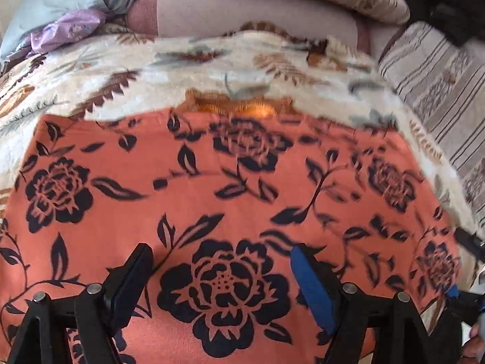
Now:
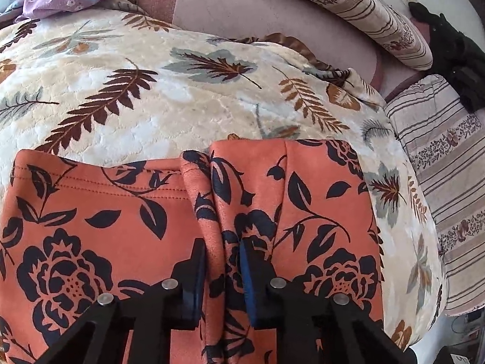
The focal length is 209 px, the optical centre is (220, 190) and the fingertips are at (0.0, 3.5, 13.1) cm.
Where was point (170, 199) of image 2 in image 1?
[140, 131]
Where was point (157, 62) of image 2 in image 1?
[144, 63]
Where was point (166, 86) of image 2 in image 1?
[149, 76]
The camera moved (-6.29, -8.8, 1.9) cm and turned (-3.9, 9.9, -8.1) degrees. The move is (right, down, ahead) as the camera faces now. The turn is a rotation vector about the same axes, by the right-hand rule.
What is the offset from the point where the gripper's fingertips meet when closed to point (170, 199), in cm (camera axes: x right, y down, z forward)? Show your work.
Match in image 1: (140, 131)
Lens distortion: too large to triangulate
Depth by eye ≈ 14.7 cm
Right of the camera = (x − centre x) × depth ÷ focal length = (170 − 220) × 14.7 ÷ 209 = -3.5 cm
Down from the camera = (y − centre y) × depth ÷ focal length = (199 − 190) × 14.7 ÷ 209 = 0.6 cm
From the fingertips = (right, down, depth) − fingertips = (-3.5, 0.6, 14.7) − (0.0, 3.5, 13.1) = (-3.5, -2.9, 1.6) cm
Between the fingers? no
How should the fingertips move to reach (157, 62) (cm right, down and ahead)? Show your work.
Match in image 1: (144, 63)
Lens distortion: too large to triangulate
Depth by eye ≈ 25.4 cm
Right of the camera ≈ -9.2 cm
Down from the camera ≈ -18.7 cm
From the fingertips = (right, down, depth) − fingertips = (-9.2, -18.7, 25.4) − (0.0, 3.5, 13.1) = (-9.2, -22.2, 12.3) cm
Between the fingers? no
